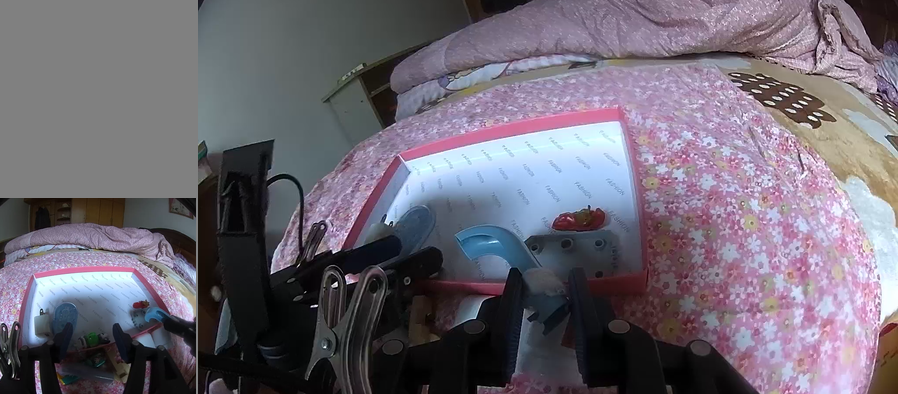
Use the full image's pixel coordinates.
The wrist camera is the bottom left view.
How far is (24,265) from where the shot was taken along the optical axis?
308 millimetres

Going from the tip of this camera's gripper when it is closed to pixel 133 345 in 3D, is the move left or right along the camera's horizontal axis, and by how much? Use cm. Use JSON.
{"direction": "right", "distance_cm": 4.2}

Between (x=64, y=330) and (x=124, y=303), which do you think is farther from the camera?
(x=124, y=303)

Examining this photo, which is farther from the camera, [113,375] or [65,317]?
[65,317]

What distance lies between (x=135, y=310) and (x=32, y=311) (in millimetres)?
209

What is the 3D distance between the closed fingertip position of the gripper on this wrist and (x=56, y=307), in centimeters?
6.9

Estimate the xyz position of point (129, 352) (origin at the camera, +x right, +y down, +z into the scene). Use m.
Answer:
(0.030, 0.050, 0.069)

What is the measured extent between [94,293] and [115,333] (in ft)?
0.38

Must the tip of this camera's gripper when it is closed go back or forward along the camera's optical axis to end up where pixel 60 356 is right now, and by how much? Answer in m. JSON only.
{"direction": "back", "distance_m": 0.066}

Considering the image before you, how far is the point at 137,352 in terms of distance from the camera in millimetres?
63

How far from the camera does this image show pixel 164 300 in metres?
0.23

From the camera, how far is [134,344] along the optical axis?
7.3 centimetres

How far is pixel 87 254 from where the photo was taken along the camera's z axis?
0.46m

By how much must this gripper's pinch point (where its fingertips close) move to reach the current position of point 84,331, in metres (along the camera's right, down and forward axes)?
(-0.013, 0.015, 0.014)

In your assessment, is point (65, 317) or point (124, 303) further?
point (124, 303)

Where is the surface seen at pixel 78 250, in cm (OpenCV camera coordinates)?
(-13.8, -34.5, 61.9)

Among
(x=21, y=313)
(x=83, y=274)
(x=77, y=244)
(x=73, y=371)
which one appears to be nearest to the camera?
(x=73, y=371)

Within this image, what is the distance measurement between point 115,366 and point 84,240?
0.73 metres

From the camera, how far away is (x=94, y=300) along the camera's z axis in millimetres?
189

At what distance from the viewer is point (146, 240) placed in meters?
0.56

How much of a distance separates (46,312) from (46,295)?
47 mm

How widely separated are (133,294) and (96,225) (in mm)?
766

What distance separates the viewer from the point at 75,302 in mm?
178

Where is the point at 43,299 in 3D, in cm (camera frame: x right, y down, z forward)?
(-11.3, 0.6, 16.8)

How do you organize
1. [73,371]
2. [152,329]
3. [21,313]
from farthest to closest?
[152,329] → [21,313] → [73,371]

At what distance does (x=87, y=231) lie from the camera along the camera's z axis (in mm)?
615

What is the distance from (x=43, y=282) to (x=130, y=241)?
66.5 centimetres
